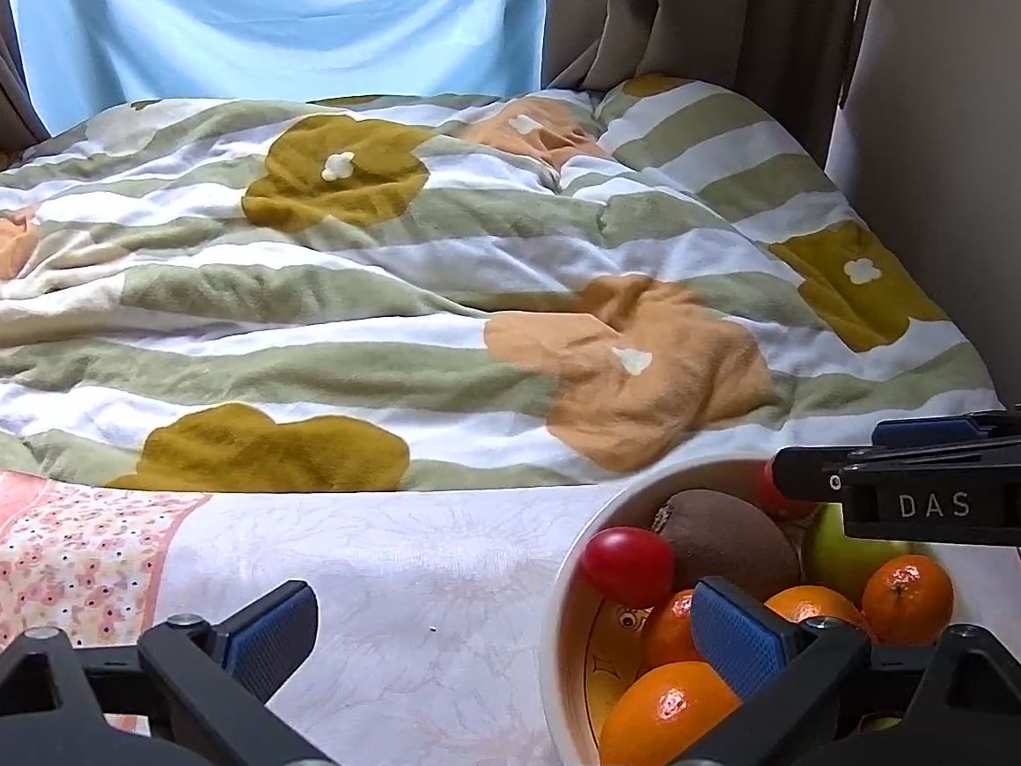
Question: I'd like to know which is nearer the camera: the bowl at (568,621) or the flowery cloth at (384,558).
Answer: The bowl is closest.

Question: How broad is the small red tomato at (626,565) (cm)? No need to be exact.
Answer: I'd estimate 4 cm.

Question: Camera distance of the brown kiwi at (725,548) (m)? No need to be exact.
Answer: The depth is 0.25 m.

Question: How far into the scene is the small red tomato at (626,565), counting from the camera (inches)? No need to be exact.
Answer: Approximately 9 in.

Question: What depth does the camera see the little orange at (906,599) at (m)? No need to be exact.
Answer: Depth: 0.20 m.

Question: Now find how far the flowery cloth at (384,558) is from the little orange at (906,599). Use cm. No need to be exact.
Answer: Approximately 22 cm.

